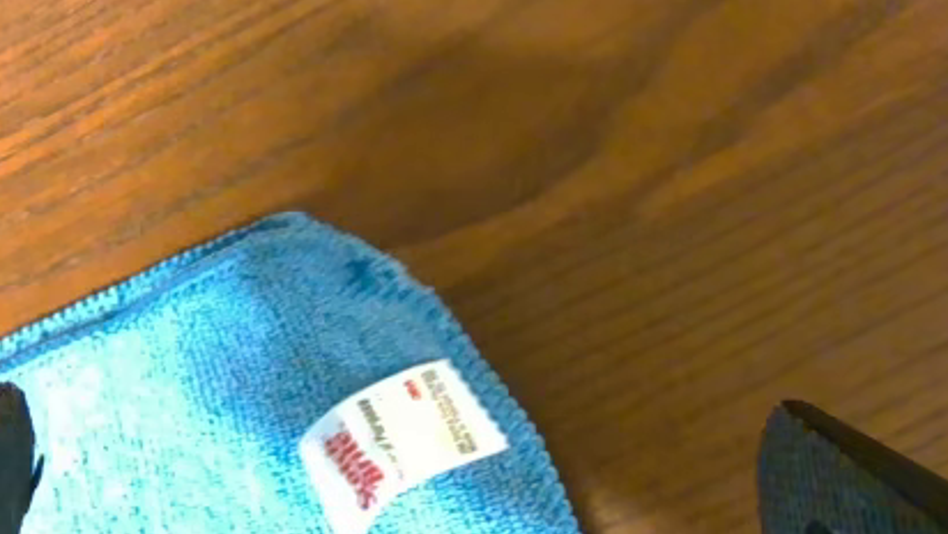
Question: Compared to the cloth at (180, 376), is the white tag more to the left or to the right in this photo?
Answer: right

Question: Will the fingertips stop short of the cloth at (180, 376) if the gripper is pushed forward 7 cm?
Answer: nope

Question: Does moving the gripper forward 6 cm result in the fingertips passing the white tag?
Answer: yep

